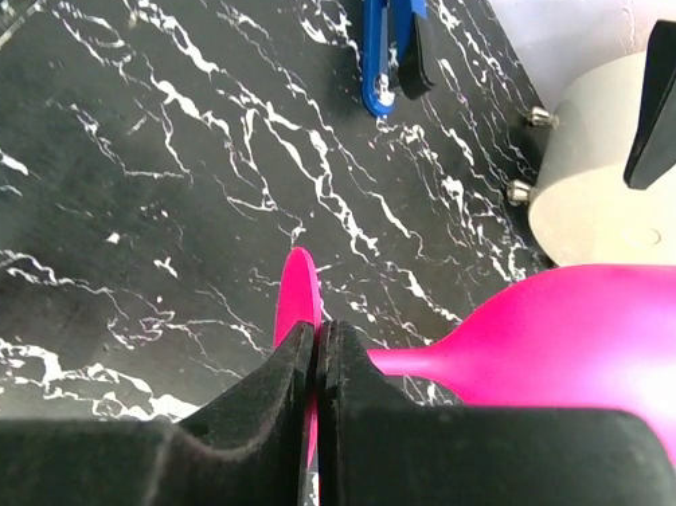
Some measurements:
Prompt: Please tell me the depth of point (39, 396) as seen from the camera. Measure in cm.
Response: 25.7 cm

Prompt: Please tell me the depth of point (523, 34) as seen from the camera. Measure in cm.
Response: 67.7 cm

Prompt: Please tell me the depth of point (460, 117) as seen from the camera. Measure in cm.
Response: 56.7 cm

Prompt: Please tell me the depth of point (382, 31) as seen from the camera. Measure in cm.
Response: 45.6 cm

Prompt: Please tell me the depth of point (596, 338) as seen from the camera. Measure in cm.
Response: 17.4 cm

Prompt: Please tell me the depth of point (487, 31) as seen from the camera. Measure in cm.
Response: 63.0 cm

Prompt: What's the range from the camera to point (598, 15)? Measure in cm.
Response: 63.6 cm

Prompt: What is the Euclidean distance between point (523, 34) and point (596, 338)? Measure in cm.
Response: 61.0 cm

